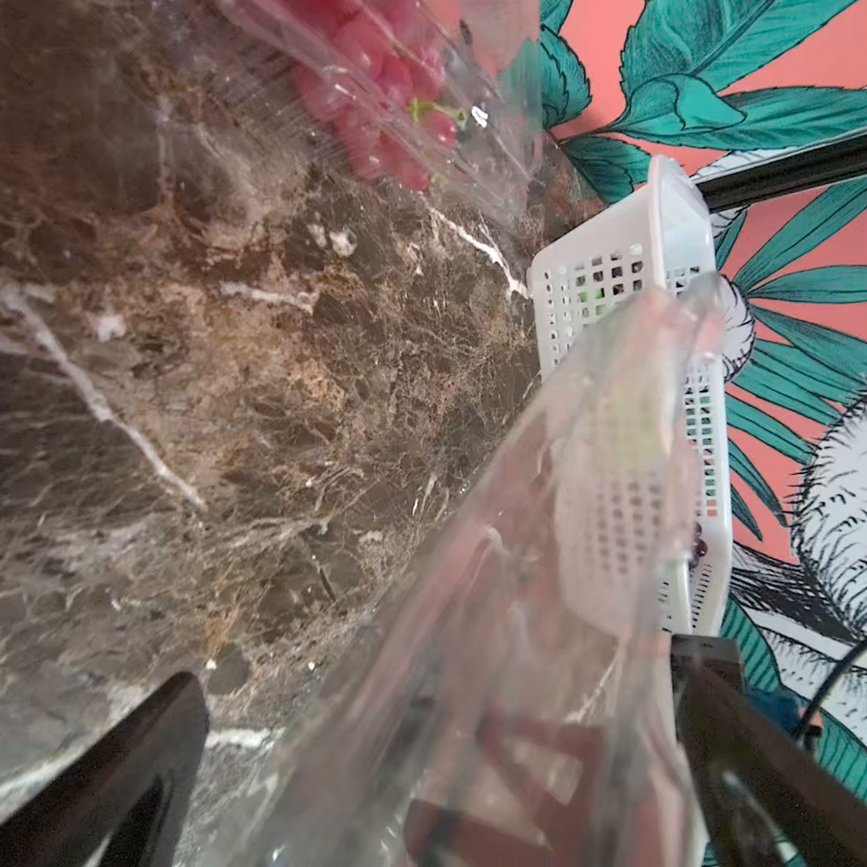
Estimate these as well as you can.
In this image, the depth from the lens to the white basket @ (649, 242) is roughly 299 mm.
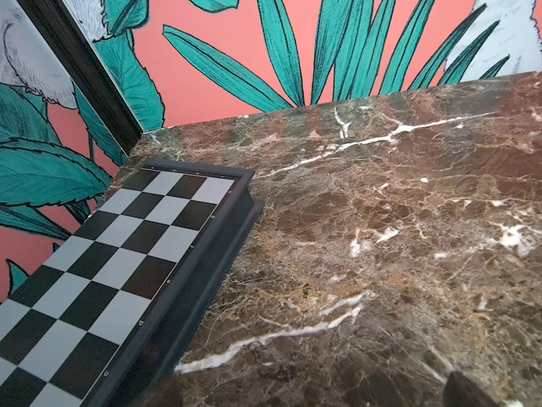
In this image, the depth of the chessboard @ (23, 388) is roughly 149 mm.
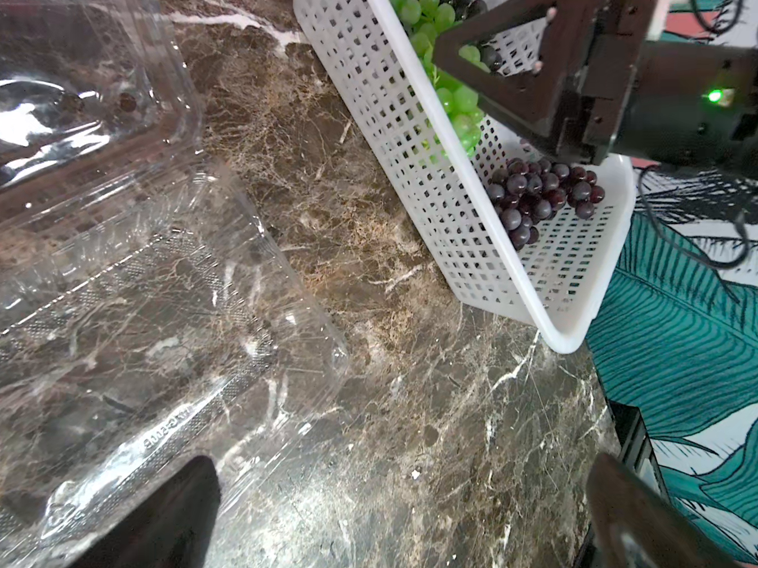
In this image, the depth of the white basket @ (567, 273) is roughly 341 mm.
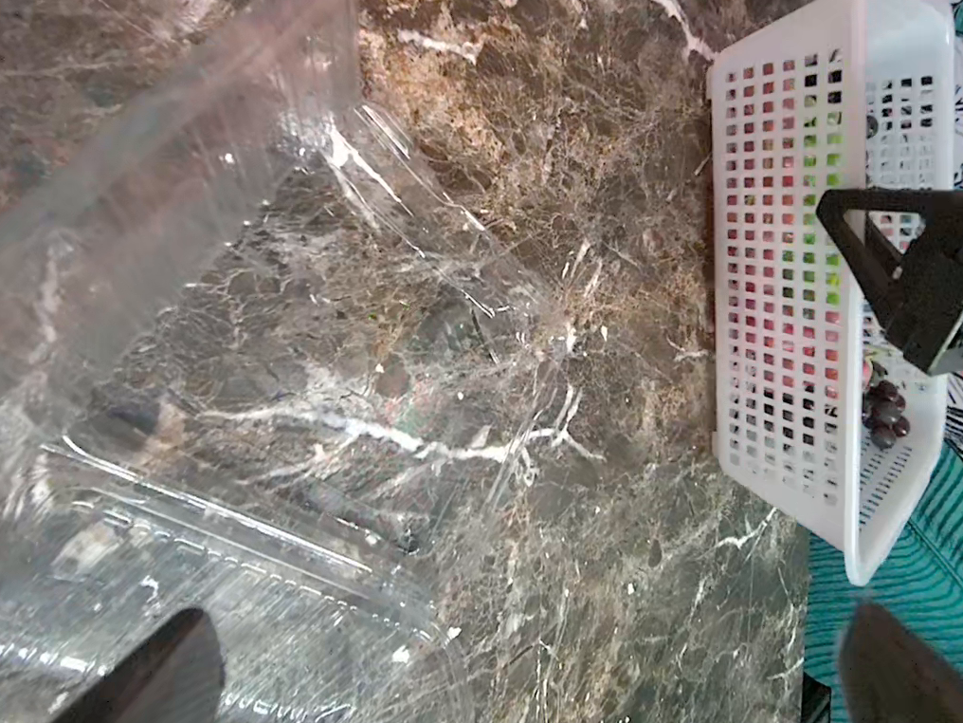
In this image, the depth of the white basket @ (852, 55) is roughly 339 mm.
